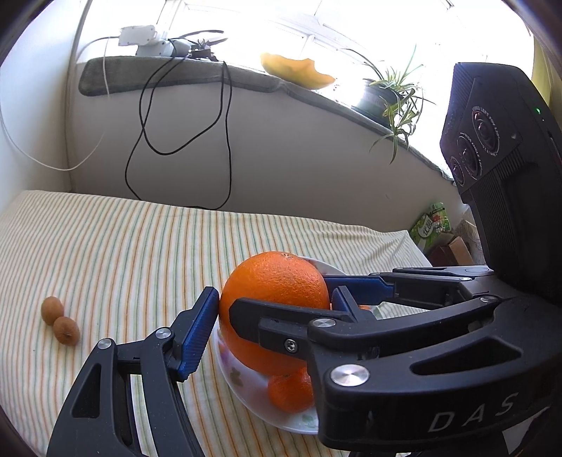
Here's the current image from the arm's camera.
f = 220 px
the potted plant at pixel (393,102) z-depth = 37.7cm.
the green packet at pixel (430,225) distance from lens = 69.1cm.
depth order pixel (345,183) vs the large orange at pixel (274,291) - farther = Pixel (345,183).
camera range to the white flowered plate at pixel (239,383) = 12.0cm.
